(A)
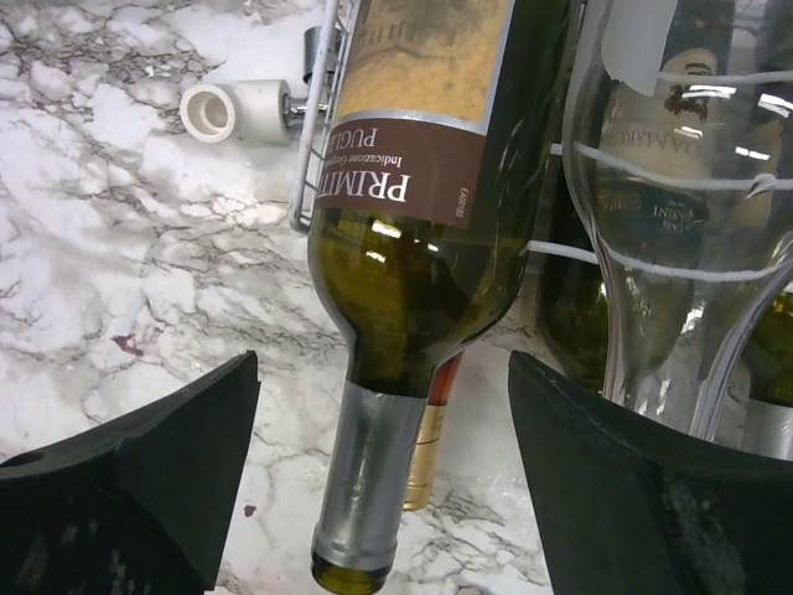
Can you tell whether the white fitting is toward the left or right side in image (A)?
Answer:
left
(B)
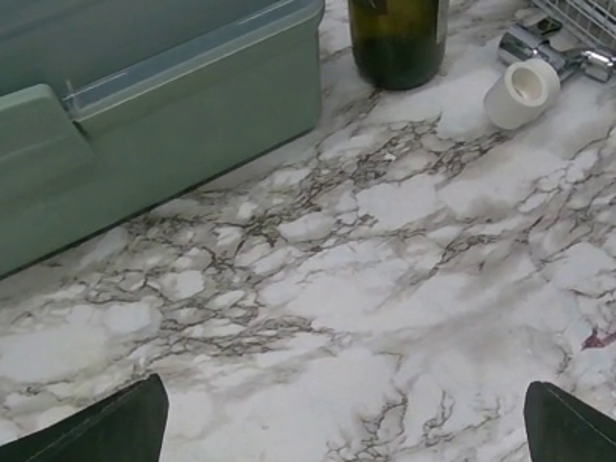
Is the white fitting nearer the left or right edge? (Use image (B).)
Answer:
right
